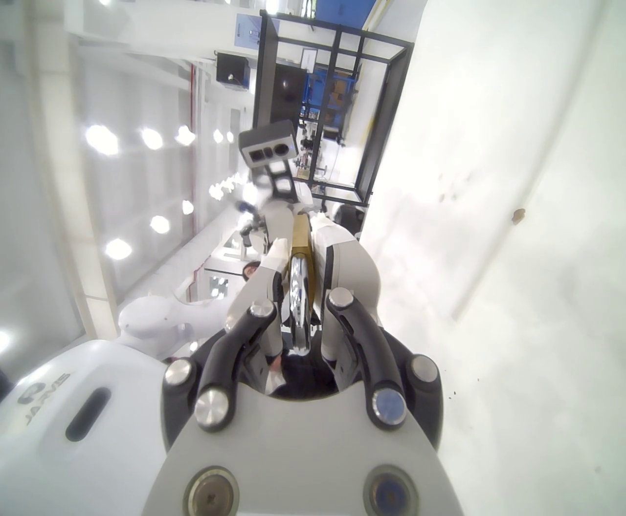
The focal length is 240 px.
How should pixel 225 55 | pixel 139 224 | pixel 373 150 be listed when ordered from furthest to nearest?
pixel 139 224, pixel 225 55, pixel 373 150

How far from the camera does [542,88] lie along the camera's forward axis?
7.04 inches

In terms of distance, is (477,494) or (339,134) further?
(339,134)

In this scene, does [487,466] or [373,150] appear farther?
[373,150]

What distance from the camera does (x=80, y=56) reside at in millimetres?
2459

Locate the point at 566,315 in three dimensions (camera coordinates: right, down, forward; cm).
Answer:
(16.8, 4.3, 14.4)

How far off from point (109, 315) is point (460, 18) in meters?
4.662

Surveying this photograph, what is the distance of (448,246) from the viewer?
277 millimetres

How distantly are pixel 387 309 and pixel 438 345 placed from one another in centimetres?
14.9

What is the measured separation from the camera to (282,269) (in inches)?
4.37

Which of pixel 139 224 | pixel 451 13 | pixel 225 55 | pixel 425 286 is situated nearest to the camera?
pixel 425 286

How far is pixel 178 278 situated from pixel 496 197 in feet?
16.671

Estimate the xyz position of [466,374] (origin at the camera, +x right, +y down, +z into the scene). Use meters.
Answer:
(0.149, 0.120, 0.220)

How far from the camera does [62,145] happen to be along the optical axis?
8.591ft

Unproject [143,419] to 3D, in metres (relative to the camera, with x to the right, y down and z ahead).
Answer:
(-0.221, 0.224, 0.293)

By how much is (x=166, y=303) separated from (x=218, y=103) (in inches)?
218.48

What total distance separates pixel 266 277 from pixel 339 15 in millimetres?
3841

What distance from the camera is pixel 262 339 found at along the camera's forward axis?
0.084 metres

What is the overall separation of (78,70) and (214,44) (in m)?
1.676

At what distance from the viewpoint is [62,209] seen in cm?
286.2

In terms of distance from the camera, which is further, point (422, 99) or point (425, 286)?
point (422, 99)

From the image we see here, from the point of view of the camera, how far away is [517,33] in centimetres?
20.8

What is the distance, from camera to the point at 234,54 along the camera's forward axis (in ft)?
10.900
